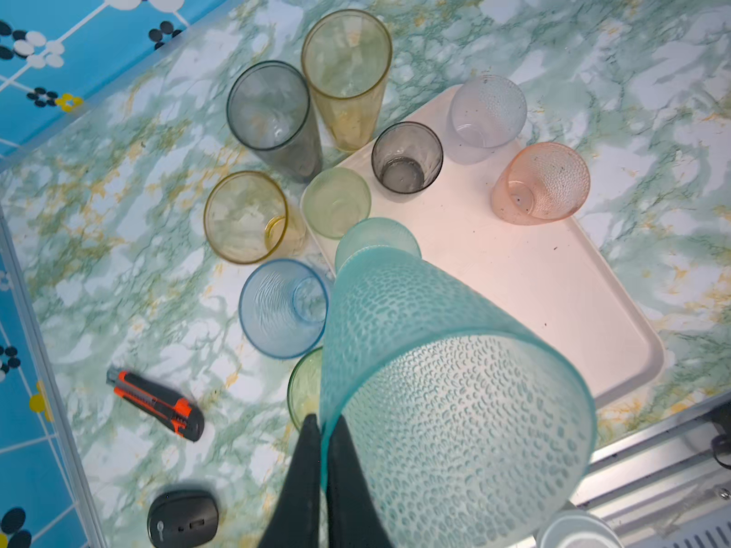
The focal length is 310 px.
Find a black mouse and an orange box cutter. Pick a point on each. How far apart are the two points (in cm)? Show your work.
Black mouse: at (182, 514), depth ≈ 38.8 cm
Orange box cutter: at (155, 398), depth ≈ 41.9 cm
Gap across the image ≈ 13.4 cm
Depth gap = 41.9 - 38.8 = 3.1 cm
Straight-line distance = sqrt(gap across the image^2 + depth gap^2) = sqrt(13.4^2 + 3.1^2) = 13.8 cm
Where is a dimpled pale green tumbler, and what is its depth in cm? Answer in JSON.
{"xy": [466, 408], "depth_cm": 12.4}
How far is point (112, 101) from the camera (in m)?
0.489
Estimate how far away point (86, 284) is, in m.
0.470
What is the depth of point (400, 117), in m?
0.409
